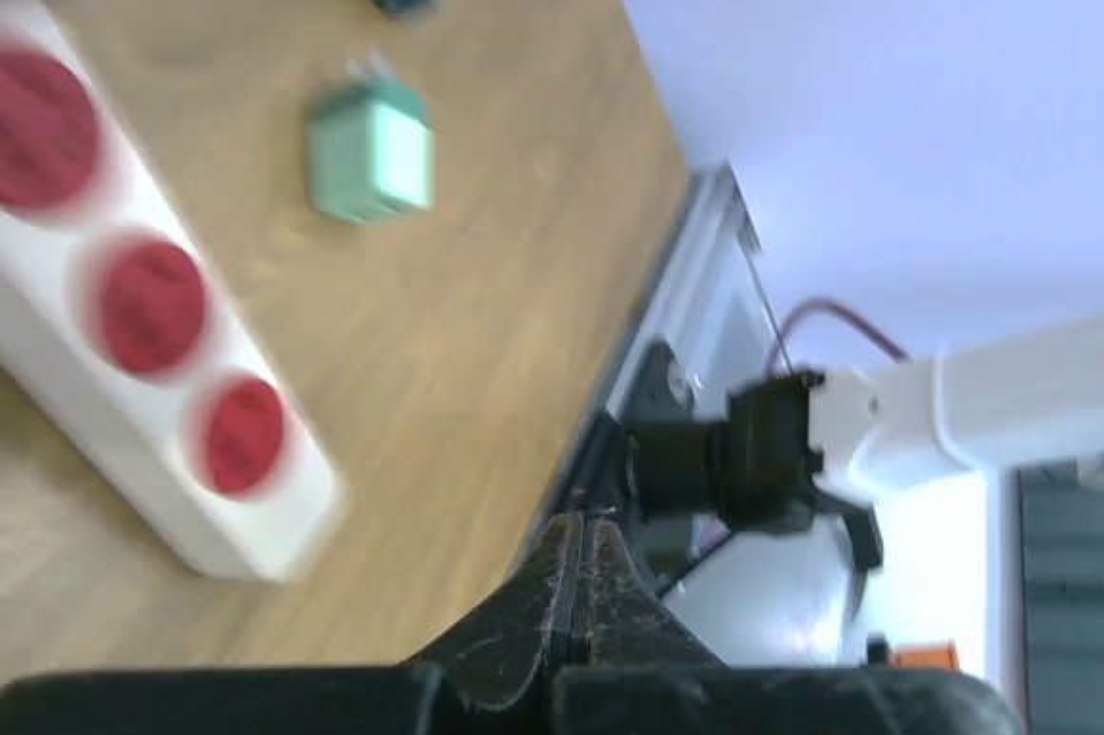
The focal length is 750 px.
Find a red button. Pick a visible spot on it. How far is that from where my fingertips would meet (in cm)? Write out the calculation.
Where the fingertips would meet: pixel (585, 532), depth ≈ 14.9 cm
Red button: pixel (48, 115), depth ≈ 15.4 cm
Ahead = object depth - fingertip depth = 15.4 - 14.9 = 0.5 cm
Right of the fingertips ≈ -11.2 cm
Down from the fingertips ≈ -8.6 cm
Straight-line distance = sqrt(ahead^2 + right^2 + down^2) = sqrt(0.5^2 + (-11.2)^2 + (-8.6)^2) = 14.1 cm
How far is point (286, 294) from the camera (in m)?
0.278
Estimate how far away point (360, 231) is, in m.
0.311
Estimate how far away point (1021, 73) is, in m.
0.529
